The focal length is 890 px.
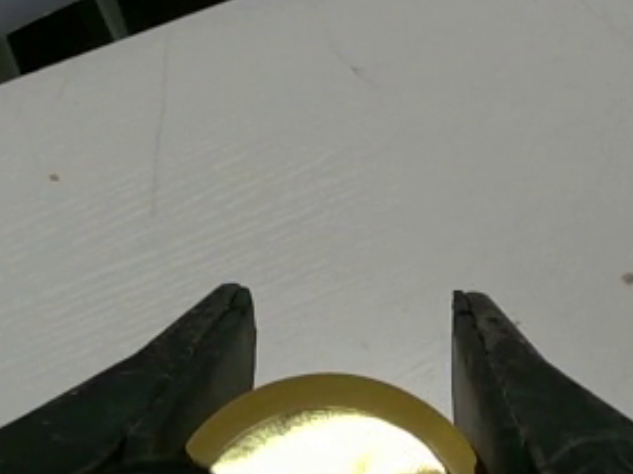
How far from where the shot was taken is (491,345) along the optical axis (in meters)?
0.112

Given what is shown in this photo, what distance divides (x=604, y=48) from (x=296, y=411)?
0.381 m

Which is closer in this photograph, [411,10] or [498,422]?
[498,422]

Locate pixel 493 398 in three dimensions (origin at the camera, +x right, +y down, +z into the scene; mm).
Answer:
(19, 17, 95)

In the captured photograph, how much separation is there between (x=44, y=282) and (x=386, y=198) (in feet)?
0.502

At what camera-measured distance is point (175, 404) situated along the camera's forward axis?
0.096 m

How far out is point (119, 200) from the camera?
407mm

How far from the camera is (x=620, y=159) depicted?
0.405 meters

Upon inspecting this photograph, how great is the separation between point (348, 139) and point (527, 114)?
3.41 inches

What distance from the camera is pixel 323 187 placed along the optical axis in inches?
15.98

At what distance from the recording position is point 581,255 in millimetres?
386

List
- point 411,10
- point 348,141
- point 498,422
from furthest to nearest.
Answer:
1. point 411,10
2. point 348,141
3. point 498,422

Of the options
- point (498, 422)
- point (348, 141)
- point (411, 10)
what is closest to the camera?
point (498, 422)

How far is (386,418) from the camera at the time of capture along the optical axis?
0.098 meters

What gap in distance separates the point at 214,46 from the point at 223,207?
8.9 centimetres

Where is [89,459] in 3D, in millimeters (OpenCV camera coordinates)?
(-19, 19, 79)

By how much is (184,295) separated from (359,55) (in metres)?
0.146

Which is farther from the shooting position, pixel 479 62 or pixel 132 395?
pixel 479 62

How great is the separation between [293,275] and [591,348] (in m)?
0.130

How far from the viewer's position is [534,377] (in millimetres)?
101

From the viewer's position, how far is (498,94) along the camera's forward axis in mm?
424

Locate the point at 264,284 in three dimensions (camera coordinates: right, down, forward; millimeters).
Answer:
(-21, 20, 387)
